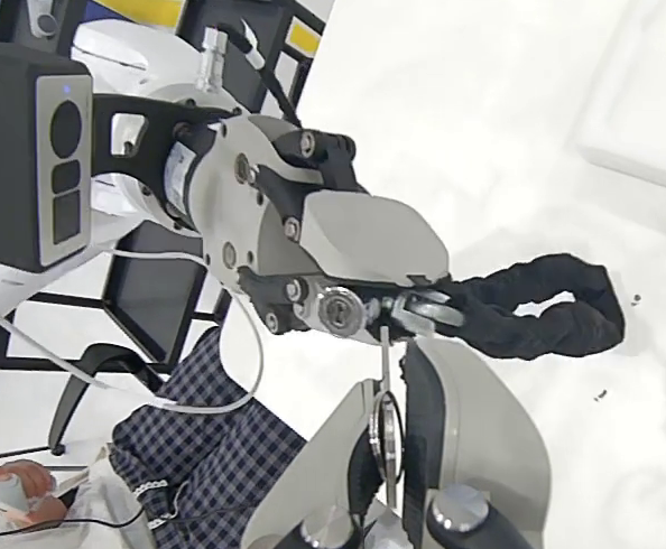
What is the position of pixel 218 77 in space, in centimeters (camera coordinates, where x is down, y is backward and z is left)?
(-10.0, -31.0, 5.9)

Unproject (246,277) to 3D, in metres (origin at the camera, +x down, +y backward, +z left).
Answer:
(0.002, -0.240, 0.037)

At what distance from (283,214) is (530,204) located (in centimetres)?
33.4

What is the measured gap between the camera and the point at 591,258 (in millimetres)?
437

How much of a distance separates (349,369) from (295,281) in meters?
0.390

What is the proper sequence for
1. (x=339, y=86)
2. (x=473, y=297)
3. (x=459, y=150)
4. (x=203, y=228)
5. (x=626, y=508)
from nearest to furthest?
(x=473, y=297) < (x=203, y=228) < (x=626, y=508) < (x=459, y=150) < (x=339, y=86)

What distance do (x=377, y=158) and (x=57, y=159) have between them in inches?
17.71

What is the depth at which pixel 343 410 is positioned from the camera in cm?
11.9

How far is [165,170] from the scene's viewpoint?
0.287m

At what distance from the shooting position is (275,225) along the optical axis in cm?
23.3

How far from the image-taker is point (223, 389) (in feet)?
2.774

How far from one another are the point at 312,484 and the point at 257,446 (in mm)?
690

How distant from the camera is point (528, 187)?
48.9cm

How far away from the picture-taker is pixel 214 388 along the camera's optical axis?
2.762 ft

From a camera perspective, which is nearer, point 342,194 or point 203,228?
point 342,194

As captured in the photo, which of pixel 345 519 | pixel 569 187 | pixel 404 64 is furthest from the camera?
pixel 404 64

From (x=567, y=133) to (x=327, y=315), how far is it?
0.367m

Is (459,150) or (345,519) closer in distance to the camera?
(345,519)

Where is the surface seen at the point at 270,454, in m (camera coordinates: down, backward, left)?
(0.250, -0.735, 0.091)

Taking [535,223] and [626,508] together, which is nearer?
[626,508]

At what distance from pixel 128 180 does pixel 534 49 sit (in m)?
0.391

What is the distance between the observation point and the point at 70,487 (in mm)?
909

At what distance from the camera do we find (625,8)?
0.454 m
